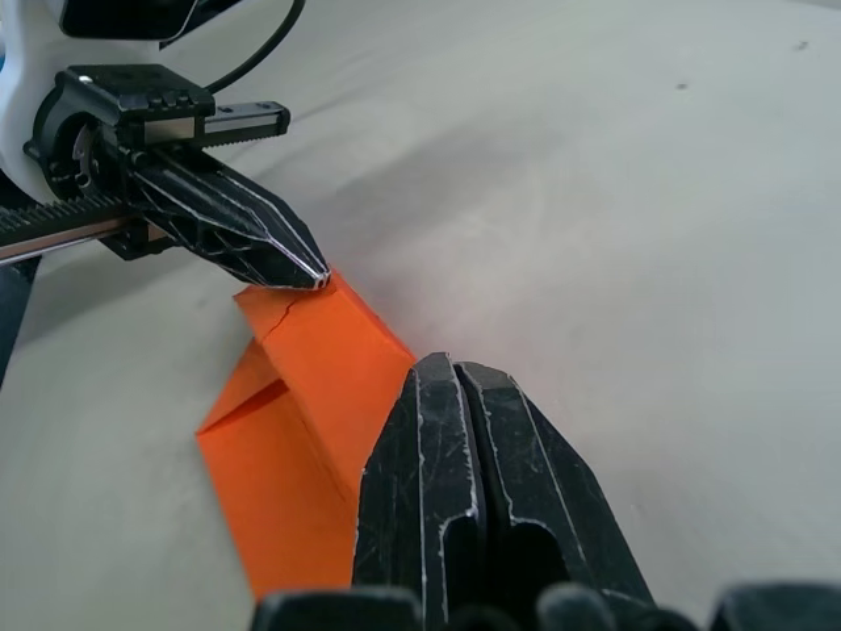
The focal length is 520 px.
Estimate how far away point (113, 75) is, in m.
0.163
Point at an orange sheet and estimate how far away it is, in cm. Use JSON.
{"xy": [291, 430], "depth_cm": 14.7}
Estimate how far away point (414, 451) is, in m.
0.066
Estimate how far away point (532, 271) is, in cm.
16.3
